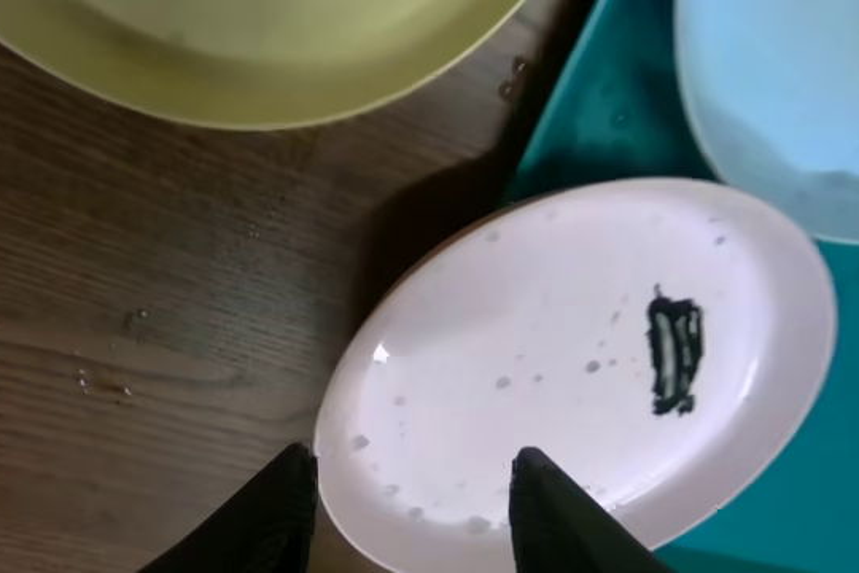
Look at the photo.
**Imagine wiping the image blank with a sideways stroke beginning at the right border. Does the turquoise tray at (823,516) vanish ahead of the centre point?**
yes

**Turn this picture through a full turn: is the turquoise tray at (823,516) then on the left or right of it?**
right

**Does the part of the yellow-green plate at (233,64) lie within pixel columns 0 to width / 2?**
yes

